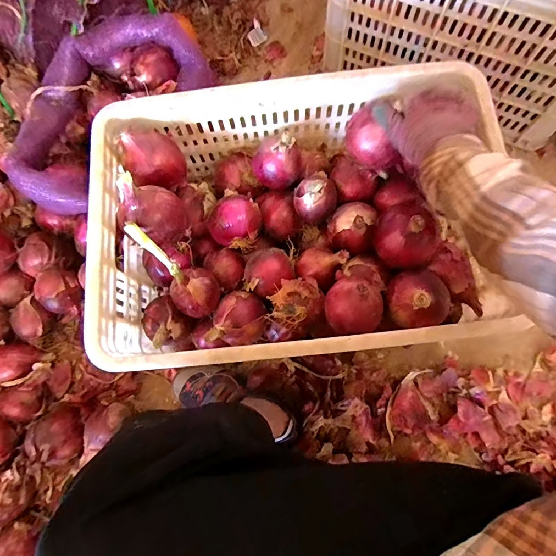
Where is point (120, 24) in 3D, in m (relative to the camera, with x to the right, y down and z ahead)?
(-0.269, -0.432, 0.604)

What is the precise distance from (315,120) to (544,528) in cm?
52.8

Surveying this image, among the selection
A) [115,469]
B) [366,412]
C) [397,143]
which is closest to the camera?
[115,469]

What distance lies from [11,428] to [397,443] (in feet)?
2.207

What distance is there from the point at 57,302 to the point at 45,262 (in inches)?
3.00

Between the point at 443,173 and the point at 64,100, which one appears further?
the point at 64,100

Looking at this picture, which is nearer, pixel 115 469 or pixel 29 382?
pixel 115 469

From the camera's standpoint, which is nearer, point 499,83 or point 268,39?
point 499,83

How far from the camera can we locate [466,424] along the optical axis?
1.950 ft

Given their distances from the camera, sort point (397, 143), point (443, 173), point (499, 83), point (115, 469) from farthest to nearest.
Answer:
point (499, 83) → point (397, 143) → point (443, 173) → point (115, 469)

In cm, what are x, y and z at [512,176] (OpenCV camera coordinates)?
(21.2, -9.1, 32.0)

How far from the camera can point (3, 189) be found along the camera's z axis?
67.2cm

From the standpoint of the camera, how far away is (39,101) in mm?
612

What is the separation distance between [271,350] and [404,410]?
0.357m

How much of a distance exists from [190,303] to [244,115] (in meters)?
0.287

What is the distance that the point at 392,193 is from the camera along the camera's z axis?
1.716 ft

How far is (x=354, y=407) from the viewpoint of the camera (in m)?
0.580

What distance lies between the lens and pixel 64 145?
70.6 centimetres

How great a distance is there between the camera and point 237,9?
85.7 centimetres

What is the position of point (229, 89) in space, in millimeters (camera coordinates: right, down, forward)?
(-66, -258, 485)

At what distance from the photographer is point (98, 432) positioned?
59.1 cm

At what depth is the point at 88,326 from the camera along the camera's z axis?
0.410 m

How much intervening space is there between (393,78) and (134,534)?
572mm
